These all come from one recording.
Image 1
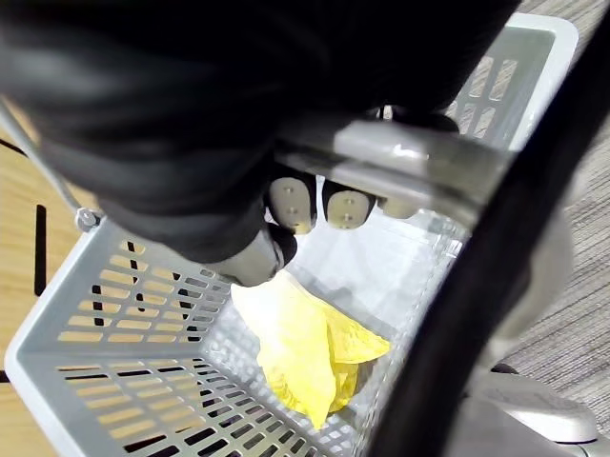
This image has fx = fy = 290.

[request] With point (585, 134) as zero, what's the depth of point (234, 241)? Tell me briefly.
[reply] About 3.5cm further away.
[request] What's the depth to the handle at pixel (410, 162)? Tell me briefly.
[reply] Around 6.0cm.
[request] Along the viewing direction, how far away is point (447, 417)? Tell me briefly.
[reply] Its depth is about 5.1cm.
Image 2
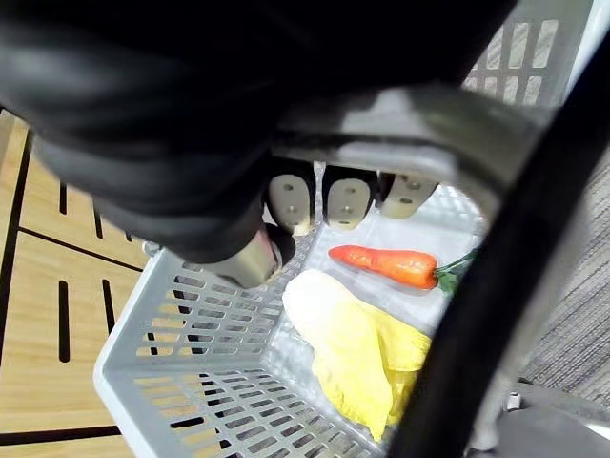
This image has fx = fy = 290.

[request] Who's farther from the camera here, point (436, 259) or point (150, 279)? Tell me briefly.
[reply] point (436, 259)
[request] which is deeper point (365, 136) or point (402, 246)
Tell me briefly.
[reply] Point (402, 246).
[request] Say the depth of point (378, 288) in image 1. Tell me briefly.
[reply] Roughly 34.0cm from the viewpoint.
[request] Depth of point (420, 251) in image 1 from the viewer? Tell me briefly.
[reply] Roughly 32.9cm.
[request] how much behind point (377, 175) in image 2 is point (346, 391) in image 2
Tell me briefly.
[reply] It's 18.8cm deeper.
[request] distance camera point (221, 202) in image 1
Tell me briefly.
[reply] Looks like 6.6cm.
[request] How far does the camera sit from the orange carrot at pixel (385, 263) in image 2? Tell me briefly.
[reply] 31.8cm or so.
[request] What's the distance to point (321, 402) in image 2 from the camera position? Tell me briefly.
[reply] Around 32.2cm.
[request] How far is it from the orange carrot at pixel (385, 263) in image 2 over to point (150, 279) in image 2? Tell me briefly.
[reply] About 23.6cm.
